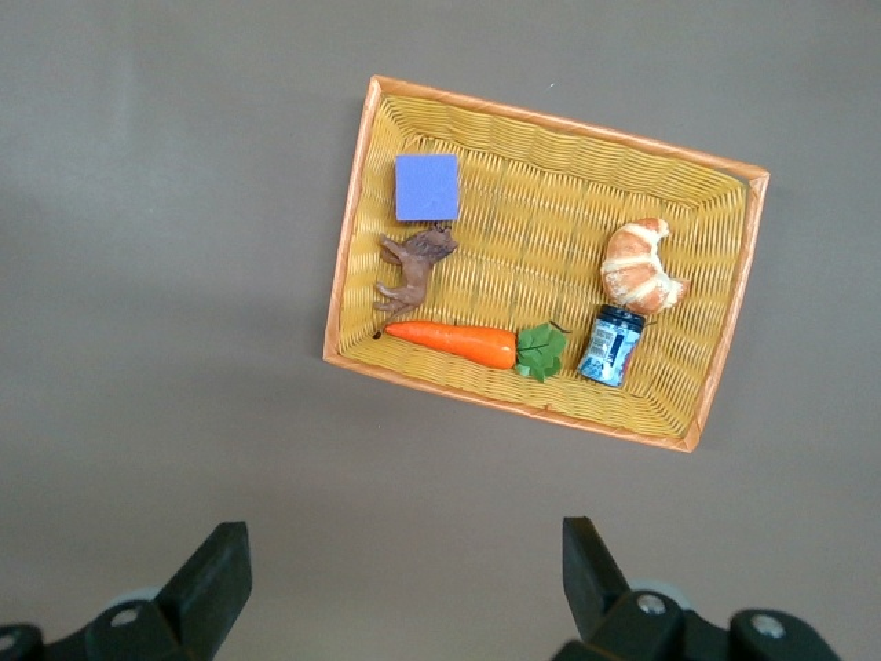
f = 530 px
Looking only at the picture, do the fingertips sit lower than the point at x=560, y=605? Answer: No.
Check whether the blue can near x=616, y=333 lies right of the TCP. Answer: Yes.
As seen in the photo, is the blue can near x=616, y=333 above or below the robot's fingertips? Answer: Above.
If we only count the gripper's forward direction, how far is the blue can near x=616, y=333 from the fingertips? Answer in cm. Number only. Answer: 37.8
